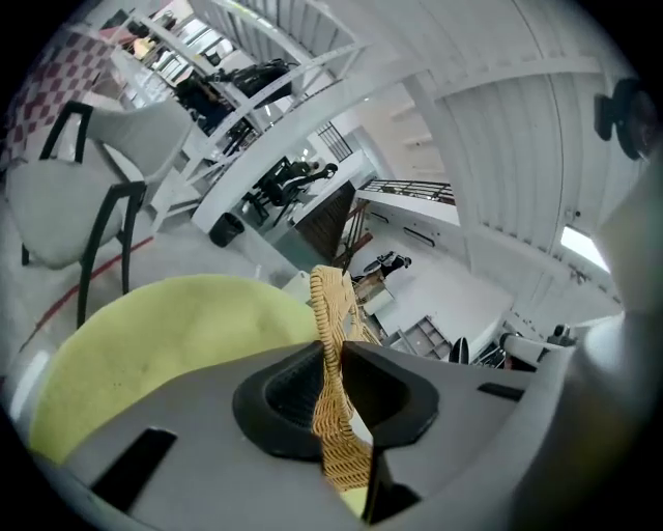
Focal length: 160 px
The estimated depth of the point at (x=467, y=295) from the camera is 101.3 inches.
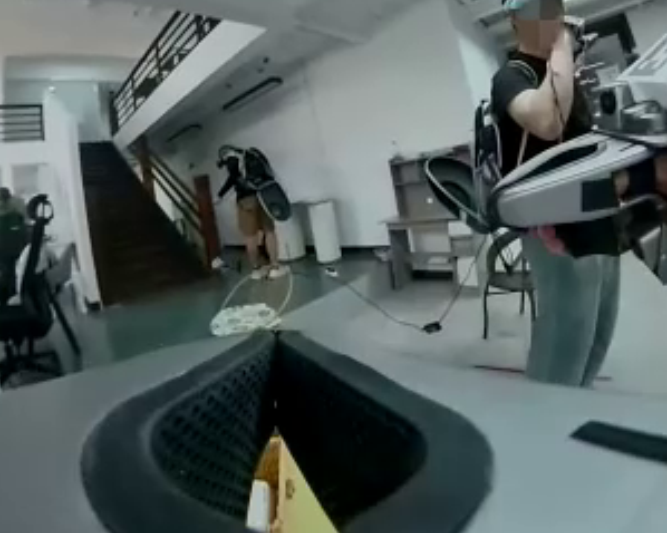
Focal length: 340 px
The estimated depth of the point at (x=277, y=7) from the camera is 84.4 inches.
